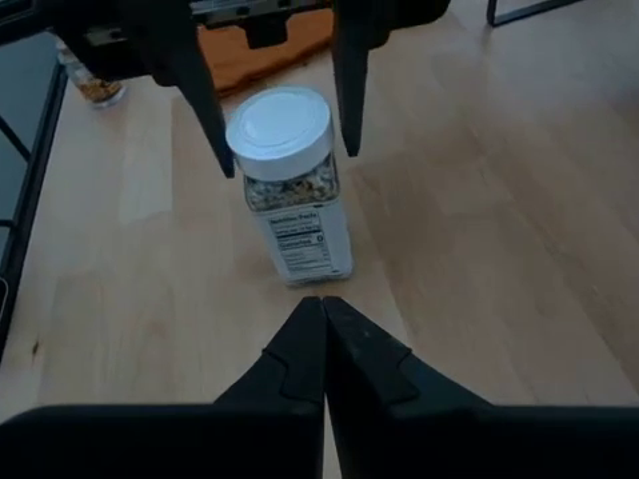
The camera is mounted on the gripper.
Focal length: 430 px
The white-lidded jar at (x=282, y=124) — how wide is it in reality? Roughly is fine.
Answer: 4 cm
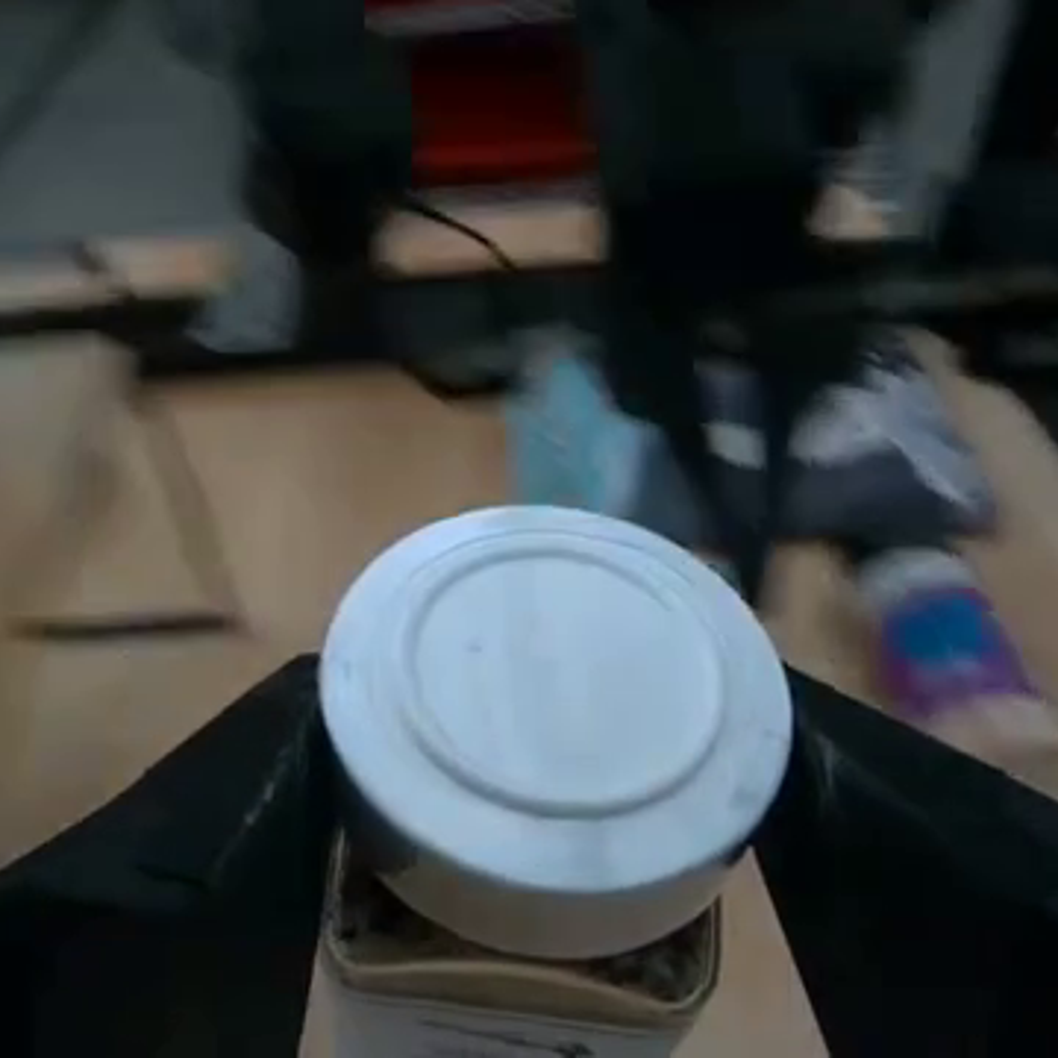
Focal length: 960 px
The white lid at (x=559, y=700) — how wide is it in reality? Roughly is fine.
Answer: 4 cm
